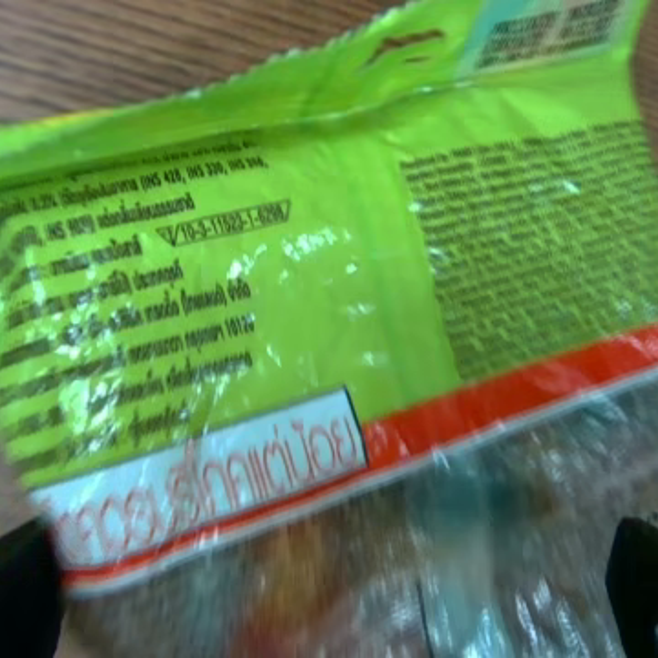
Is the gripper going to be short of the packet at (207,311) even after moving 6.6 centimeters in the direction it points? Return a boolean.
False
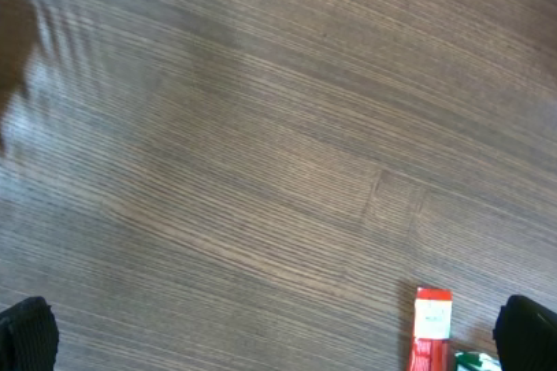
Is the gripper going to be short of the red stick pack at (429,359) even after moving 10 centimeters in the direction it points? Return a boolean.
True
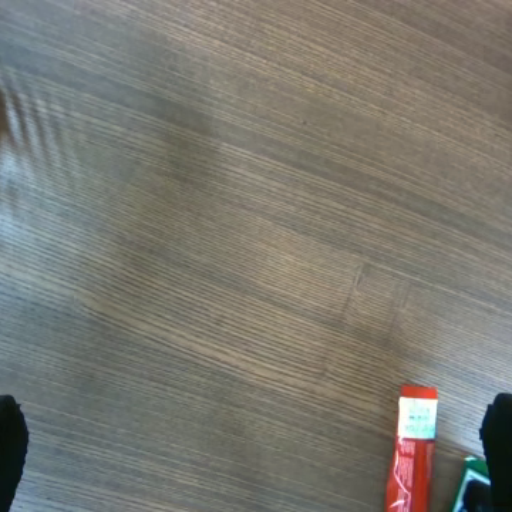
Is the gripper going to be short of the red stick pack at (416,434) even after moving 10 centimeters in the direction it points? Return a boolean.
True
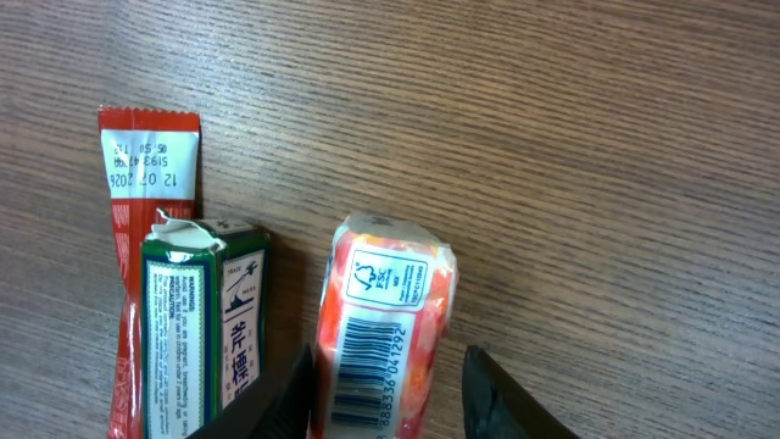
Is the gripper going to be short of the small green-edged cardboard box at (204,255) even after moving 1 centimeter in the direction it points? Return a boolean.
True
